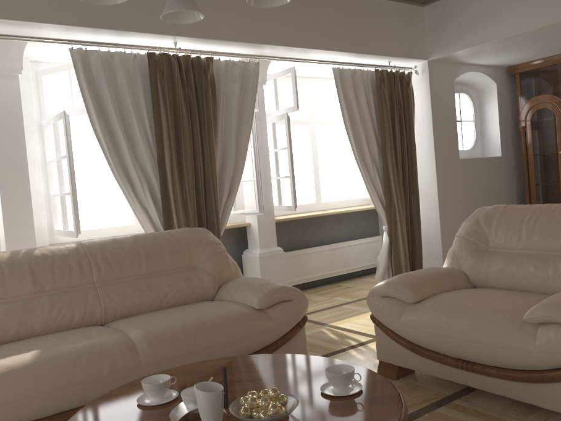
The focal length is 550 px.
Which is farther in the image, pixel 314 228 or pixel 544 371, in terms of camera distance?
pixel 314 228

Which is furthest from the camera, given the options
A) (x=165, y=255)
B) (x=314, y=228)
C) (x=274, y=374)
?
(x=314, y=228)

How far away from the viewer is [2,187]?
3871 millimetres

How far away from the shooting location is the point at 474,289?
302 cm

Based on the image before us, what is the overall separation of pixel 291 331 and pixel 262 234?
203 centimetres

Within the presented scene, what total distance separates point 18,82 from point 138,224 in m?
1.57

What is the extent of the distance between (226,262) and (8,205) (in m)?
1.65

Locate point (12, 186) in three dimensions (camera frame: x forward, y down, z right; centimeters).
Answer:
(391, -17, -191)

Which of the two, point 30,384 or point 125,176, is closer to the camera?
point 30,384

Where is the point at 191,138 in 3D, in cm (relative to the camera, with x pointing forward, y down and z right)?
(428, -56, -69)

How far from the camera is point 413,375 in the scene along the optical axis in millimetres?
3092

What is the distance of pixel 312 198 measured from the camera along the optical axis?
615cm

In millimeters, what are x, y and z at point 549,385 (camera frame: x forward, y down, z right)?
(2325, 742, 1143)

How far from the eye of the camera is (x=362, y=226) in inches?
251

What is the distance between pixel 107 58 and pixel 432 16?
3386mm

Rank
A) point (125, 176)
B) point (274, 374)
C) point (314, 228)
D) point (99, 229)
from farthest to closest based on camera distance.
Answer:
point (314, 228)
point (99, 229)
point (125, 176)
point (274, 374)

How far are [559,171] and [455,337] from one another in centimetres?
433

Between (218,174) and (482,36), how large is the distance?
286cm

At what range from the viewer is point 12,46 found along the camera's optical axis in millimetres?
3867

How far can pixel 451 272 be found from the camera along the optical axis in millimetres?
3185

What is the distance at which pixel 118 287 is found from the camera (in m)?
3.14

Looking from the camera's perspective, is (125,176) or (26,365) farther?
(125,176)

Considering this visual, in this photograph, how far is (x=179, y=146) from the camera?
165 inches
